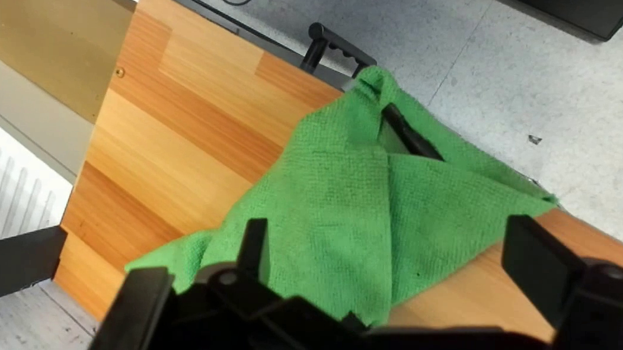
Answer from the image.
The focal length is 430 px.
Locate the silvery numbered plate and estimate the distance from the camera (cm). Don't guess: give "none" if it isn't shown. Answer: none
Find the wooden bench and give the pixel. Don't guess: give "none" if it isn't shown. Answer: column 191, row 131
